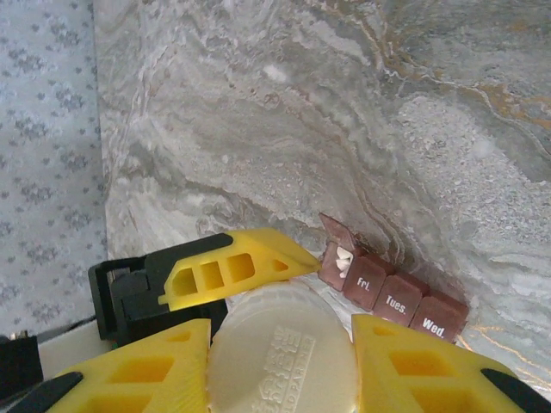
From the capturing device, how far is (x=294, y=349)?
0.265 feet

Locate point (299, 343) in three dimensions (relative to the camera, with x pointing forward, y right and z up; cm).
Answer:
(8.1, 0.5, -3.3)

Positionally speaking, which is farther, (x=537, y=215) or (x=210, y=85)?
(x=210, y=85)

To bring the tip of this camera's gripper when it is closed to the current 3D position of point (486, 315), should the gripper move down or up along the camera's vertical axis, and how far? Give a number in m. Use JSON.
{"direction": "down", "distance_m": 0.039}

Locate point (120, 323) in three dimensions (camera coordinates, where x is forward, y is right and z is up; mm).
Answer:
(142, -66, -50)

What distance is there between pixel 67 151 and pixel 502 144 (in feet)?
2.285

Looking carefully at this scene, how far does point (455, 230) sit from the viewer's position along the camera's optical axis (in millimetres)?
237

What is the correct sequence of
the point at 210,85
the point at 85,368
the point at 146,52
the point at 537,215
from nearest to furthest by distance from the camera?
1. the point at 85,368
2. the point at 537,215
3. the point at 210,85
4. the point at 146,52

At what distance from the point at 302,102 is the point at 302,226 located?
0.118 m

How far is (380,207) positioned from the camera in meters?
0.273

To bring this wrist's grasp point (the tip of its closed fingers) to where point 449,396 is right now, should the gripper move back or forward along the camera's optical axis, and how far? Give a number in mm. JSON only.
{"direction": "back", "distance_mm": 35}

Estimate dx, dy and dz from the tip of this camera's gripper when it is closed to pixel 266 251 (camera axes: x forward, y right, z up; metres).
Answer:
(0.041, -0.005, 0.018)

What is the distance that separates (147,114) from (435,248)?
17.16 inches

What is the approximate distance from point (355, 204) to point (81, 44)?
2.115 ft

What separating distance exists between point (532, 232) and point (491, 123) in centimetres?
7.4

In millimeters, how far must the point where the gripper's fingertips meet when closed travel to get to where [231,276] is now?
47

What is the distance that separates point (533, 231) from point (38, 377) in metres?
0.260

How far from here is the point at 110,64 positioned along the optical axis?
57.0cm

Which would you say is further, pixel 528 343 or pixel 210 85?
pixel 210 85

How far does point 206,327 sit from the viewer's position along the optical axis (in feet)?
0.277

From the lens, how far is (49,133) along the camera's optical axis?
2.017 ft

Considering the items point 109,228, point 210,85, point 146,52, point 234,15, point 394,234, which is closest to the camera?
point 394,234

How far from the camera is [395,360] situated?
7.1cm

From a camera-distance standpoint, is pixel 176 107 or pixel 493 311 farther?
pixel 176 107

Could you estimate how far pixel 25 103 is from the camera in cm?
58.4

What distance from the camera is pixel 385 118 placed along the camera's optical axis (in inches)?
10.35

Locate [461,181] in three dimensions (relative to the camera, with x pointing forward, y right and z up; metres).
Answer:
(0.232, 0.128, 0.017)
